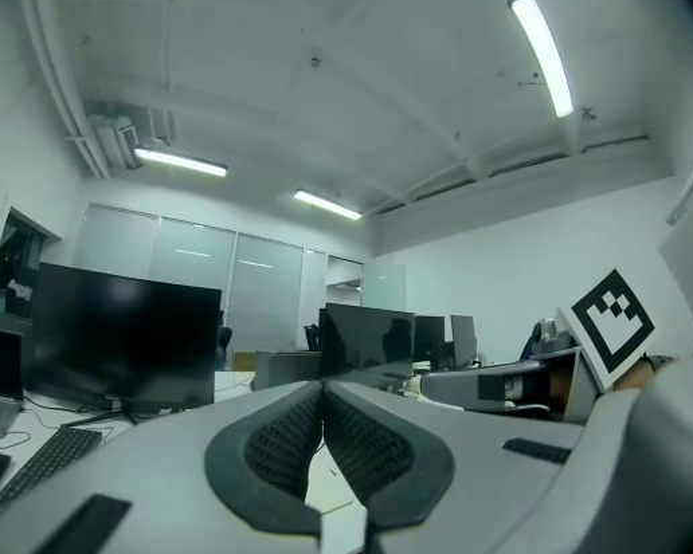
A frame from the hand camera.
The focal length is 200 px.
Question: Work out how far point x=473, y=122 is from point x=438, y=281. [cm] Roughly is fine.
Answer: 251 centimeters

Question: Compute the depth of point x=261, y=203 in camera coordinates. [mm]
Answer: 3464 millimeters

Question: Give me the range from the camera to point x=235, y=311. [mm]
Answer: 2915 millimeters

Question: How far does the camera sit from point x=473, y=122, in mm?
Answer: 2148 millimeters

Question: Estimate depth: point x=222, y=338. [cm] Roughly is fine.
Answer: 155 centimeters

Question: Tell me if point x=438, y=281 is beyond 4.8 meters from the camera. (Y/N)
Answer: N

